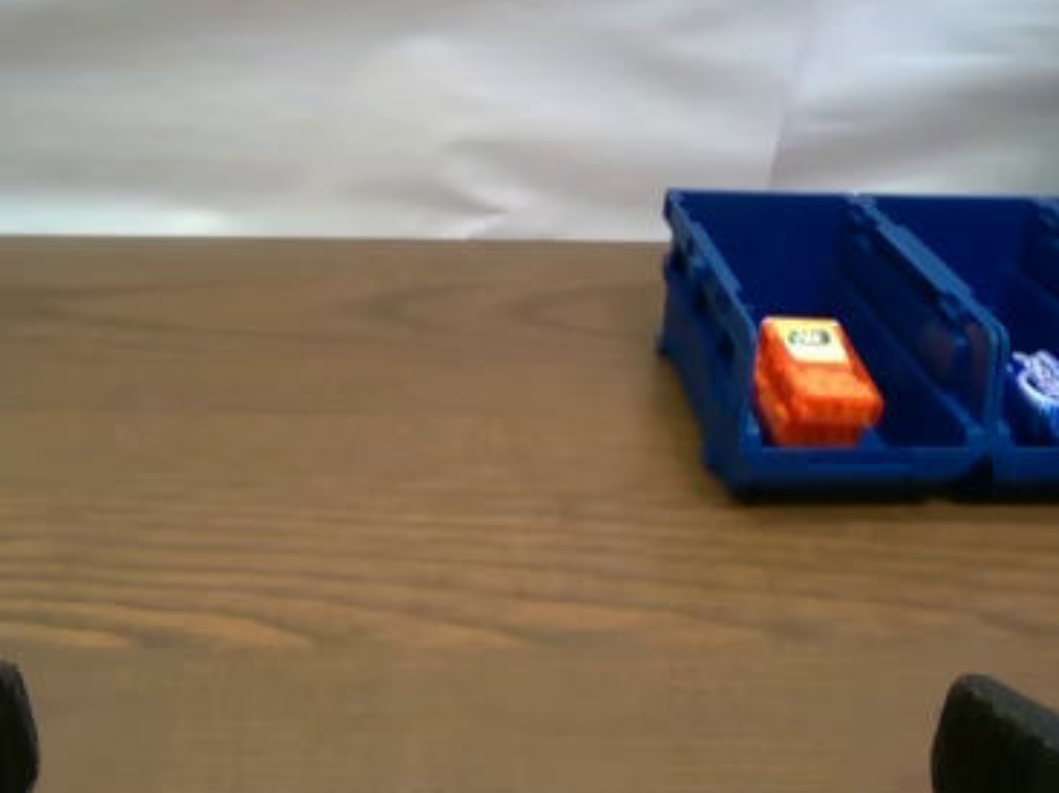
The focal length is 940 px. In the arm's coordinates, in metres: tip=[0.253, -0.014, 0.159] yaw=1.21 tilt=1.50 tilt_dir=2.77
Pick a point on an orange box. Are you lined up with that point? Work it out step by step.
Orange box: at (815, 387)
Where the gripper would land, going straight down: below the picture
Offset right in the picture ≈ 0.132 m
Offset up in the picture ≈ 0.275 m
Picture right, in the arm's axes = (cos(yaw), sin(yaw)) = (cos(1.21), sin(1.21)) = (0.353, 0.936)
Picture up, in the arm's axes = (-sin(yaw), cos(yaw)) = (-0.936, 0.353)
Move = offset right × picture right + offset up × picture up = 0.132 × (0.353, 0.936) + 0.275 × (-0.936, 0.353) = (-0.211, 0.221) m
Goal = tip + move = (0.253, -0.014) + (-0.211, 0.221) = (0.042, 0.207) m
Distance to move = √((-0.211)² + 0.221²) = 0.306 m
Lined up (within 0.02 m)? 0.306 ≥ 0.02, so no
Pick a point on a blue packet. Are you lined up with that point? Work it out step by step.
Blue packet: at (1057, 410)
Where the gripper would land, going straight down: below the picture
Offset right in the picture ≈ 0.237 m
Offset up in the picture ≈ 0.280 m
Picture right, in the arm's axes = (cos(yaw), sin(yaw)) = (cos(1.21), sin(1.21)) = (0.353, 0.936)
Picture up, in the arm's axes = (-sin(yaw), cos(yaw)) = (-0.936, 0.353)
Move = offset right × picture right + offset up × picture up = 0.237 × (0.353, 0.936) + 0.280 × (-0.936, 0.353) = (-0.178, 0.321) m
Goal = tip + move = (0.253, -0.014) + (-0.178, 0.321) = (0.075, 0.307) m
Distance to move = √((-0.178)² + 0.321²) = 0.367 m
Lined up (within 0.02 m)? 0.367 ≥ 0.02, so no
